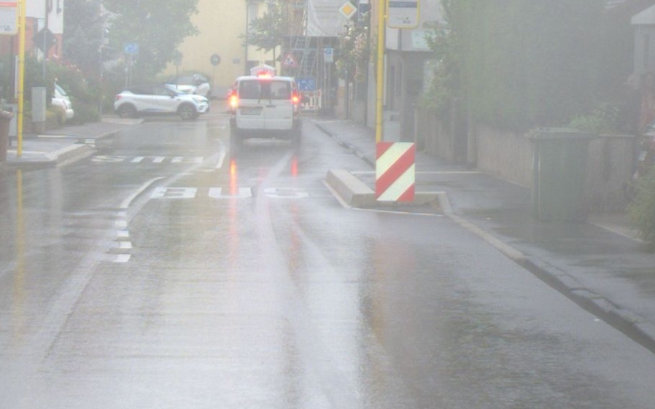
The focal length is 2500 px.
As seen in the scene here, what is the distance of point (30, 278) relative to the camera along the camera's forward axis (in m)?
48.9

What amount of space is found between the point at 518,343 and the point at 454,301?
960 millimetres

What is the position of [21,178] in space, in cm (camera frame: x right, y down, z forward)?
(-569, -48, 4644)

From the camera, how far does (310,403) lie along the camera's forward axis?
104 ft

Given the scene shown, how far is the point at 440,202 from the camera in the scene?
31.9 m

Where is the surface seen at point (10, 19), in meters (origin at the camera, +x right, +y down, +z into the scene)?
(-6.52, -3.78, 51.24)

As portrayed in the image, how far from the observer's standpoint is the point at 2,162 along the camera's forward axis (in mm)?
45910

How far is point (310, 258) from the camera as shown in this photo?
105 ft

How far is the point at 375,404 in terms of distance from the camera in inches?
1251

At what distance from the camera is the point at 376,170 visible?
3184cm

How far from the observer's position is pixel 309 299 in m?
31.9

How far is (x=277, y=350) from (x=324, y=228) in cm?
165

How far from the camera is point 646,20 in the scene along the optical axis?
112 feet

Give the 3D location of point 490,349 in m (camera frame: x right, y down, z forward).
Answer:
(2.06, 1.82, 31.71)
